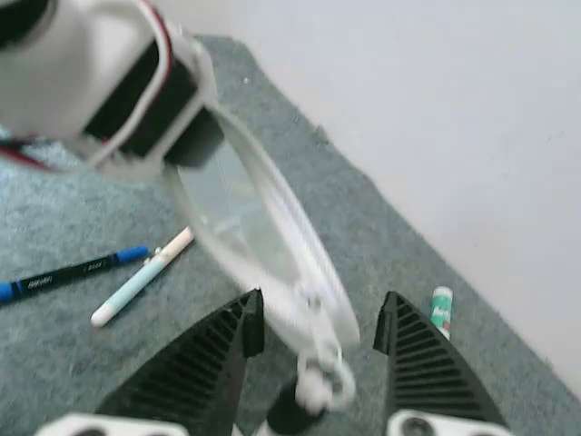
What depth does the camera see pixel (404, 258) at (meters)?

Maybe 0.446 meters.

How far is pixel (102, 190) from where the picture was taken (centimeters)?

Estimated at 36.4 centimeters.

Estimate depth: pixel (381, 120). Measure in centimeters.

Roughly 50.8 centimeters from the viewpoint.

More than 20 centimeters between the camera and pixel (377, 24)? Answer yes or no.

yes

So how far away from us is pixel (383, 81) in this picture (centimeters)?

49.9 centimeters, roughly.

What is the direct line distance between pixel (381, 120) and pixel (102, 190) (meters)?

0.327 meters or so.

